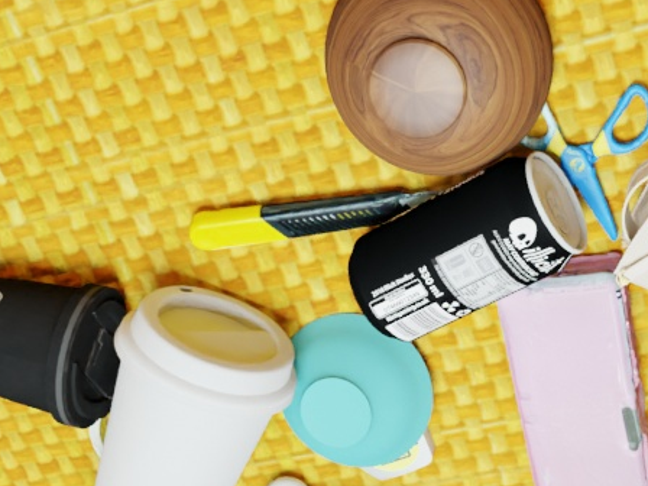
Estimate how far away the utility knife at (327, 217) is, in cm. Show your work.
Edge pixels: (190, 223), (434, 196)
Physical size across the view ≈ 16.9 cm
Size in pixels = √((434 - 190)² + (223 - 196)²) = 245 px
Focal length ≈ 1330 px
Distance from the camera = focal length × physical size / size in pixels = 1330 × 16.9 / 245 = 91.7 cm
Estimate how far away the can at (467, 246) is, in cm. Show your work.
Edge pixels: (357, 304), (577, 194)
Physical size across the view ≈ 16.2 cm
Size in pixels = √((577 - 357)² + (304 - 194)²) = 246 px
Distance from the camera = focal length × physical size / size in pixels = 1330 × 16.2 / 246 = 87.6 cm
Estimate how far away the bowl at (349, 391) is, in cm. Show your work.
Edge pixels: (360, 314), (361, 468)
Physical size across the view ≈ 11.3 cm
Size in pixels = √((361 - 360)² + (468 - 314)²) = 154 px
Distance from the camera = focal length × physical size / size in pixels = 1330 × 11.3 / 154 = 97.6 cm
